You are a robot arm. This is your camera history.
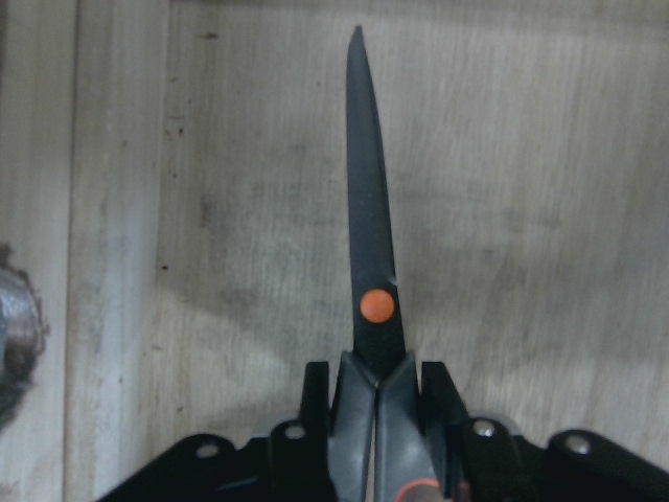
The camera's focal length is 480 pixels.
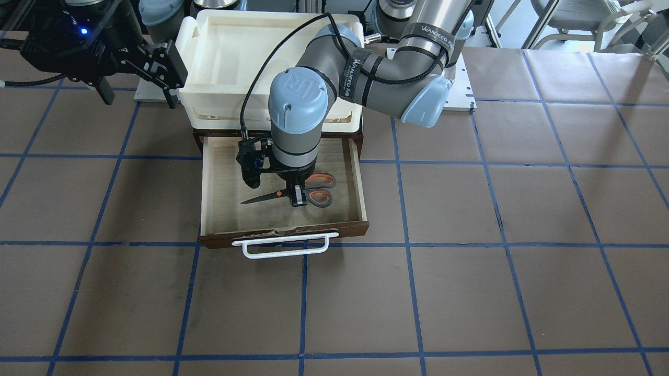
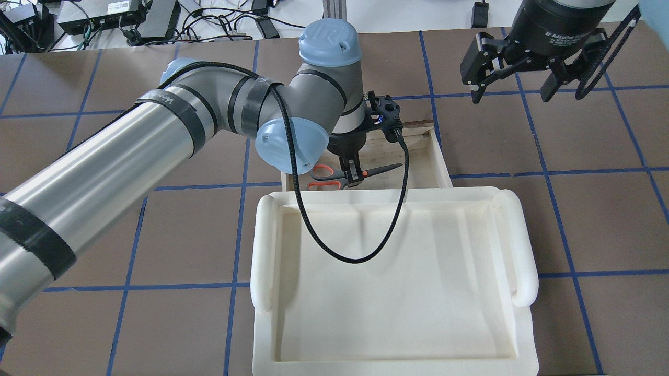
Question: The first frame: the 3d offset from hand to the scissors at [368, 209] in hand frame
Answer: 0.3 cm left, 7.2 cm up and 0.5 cm back from the fingertips.

